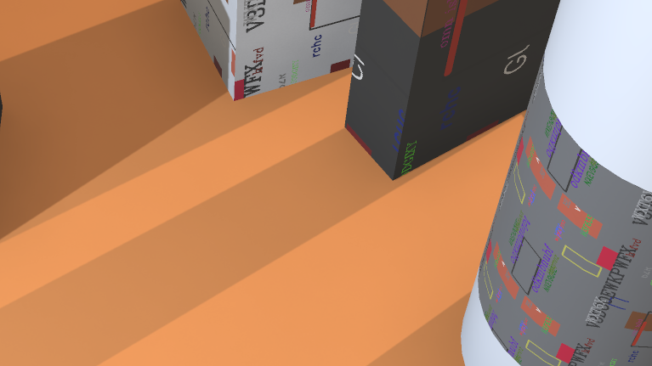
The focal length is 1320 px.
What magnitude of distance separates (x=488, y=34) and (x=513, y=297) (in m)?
0.12

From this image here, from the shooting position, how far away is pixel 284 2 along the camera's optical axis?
1.780 feet

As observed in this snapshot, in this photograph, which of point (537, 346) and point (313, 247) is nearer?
point (537, 346)

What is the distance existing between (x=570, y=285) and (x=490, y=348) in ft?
0.23

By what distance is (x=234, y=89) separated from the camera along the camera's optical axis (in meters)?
0.57

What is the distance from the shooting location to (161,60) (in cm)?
59.1

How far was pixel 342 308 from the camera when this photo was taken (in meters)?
0.52

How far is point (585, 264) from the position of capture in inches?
15.91

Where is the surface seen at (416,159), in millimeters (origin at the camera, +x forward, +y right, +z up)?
(558, 38, 10)

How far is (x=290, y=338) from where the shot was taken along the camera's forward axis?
0.51 meters

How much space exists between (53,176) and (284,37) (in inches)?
4.46

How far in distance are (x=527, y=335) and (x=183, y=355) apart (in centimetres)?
13.4

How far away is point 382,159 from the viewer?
558 millimetres

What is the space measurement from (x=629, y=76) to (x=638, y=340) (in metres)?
0.11

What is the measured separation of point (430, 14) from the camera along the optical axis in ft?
1.58

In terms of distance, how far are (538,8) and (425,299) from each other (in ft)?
0.41

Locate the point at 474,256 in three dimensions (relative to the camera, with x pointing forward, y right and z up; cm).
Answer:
(53.9, 6.1, -3.0)

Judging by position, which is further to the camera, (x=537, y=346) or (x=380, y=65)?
(x=380, y=65)

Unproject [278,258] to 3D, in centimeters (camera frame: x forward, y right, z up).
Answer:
(53.1, -1.9, -3.0)

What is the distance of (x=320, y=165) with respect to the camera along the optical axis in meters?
0.56
